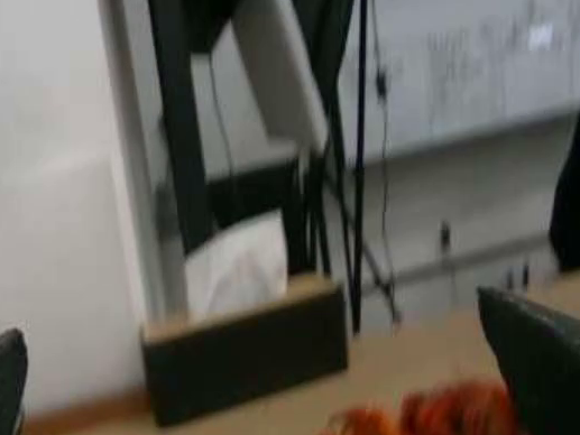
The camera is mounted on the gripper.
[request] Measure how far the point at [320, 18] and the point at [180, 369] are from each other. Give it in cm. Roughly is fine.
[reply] roughly 84 cm
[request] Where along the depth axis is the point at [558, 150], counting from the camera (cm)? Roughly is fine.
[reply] Roughly 304 cm.
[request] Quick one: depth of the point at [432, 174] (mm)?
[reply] 2953 mm from the camera.
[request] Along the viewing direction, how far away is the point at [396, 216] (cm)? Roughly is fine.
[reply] Approximately 293 cm.
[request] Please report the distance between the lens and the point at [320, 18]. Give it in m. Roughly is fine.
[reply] 1.26 m from the camera.
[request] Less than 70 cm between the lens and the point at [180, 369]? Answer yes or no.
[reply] yes
